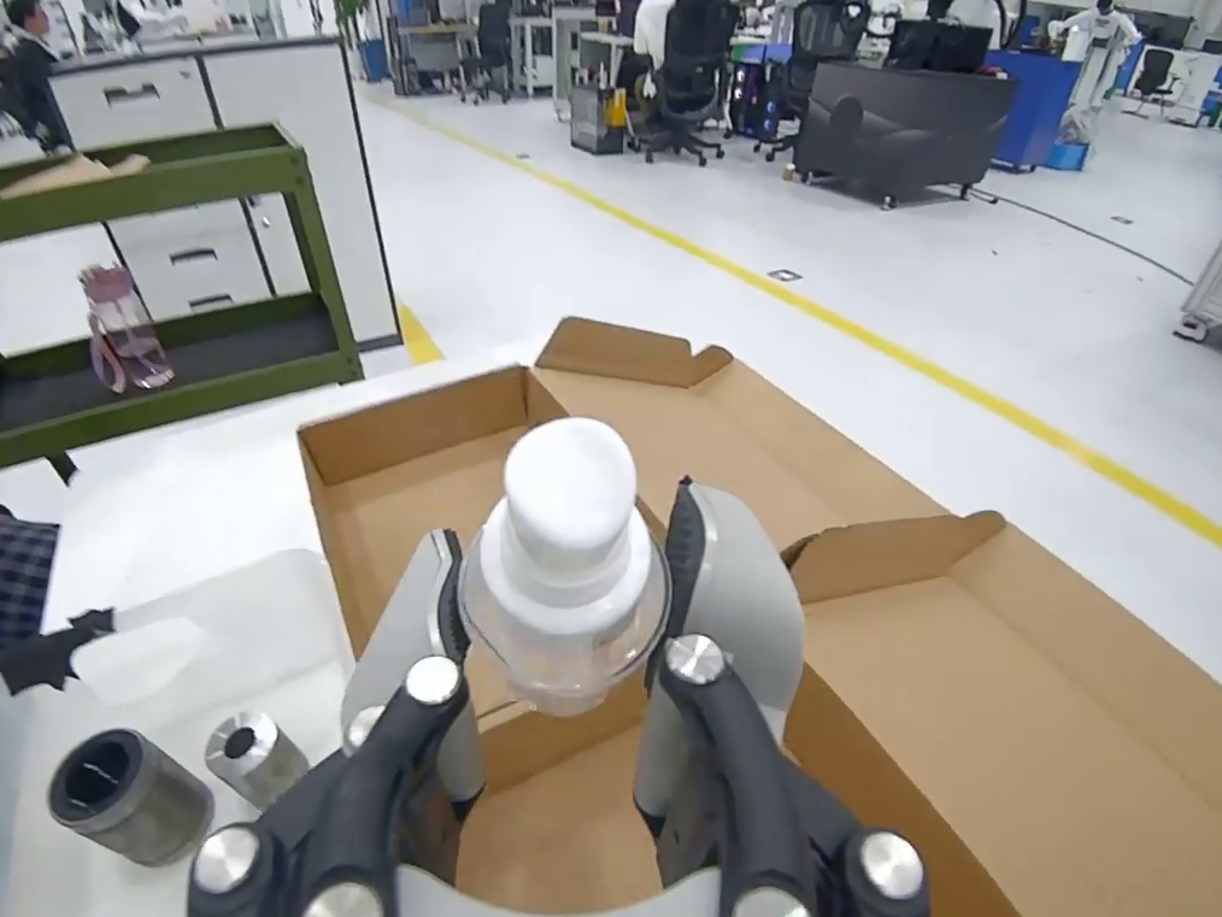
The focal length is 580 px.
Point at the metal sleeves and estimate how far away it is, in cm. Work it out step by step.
Position in the image: (128, 795)
Opposite edges: (105, 847), (160, 749)
Span in the image = sqrt((160 - 105)**2 + (847 - 749)**2) = 112 px
Real span ~ 5.3 cm
Depth = focal length * real span / span in the image = 580 * 5.3 / 112 = 27.4 cm
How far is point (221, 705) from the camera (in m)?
0.385
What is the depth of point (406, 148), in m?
4.276
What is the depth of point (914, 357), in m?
1.931
